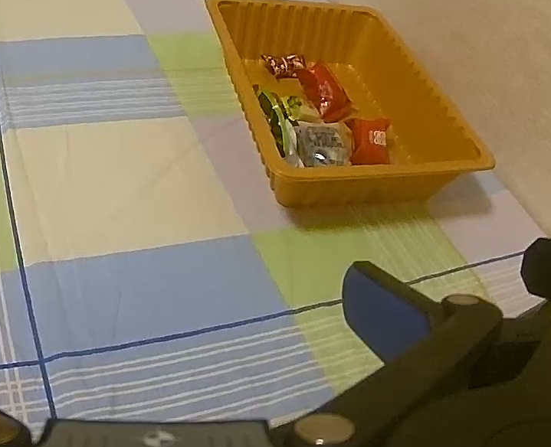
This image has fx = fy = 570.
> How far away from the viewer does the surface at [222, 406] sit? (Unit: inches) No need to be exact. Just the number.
14
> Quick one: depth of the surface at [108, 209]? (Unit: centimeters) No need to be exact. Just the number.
44
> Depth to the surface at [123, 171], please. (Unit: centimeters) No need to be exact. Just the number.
47
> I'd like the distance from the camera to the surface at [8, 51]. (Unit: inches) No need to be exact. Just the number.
21
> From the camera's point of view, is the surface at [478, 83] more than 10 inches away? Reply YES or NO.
YES.
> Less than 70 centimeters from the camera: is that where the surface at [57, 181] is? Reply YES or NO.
YES.
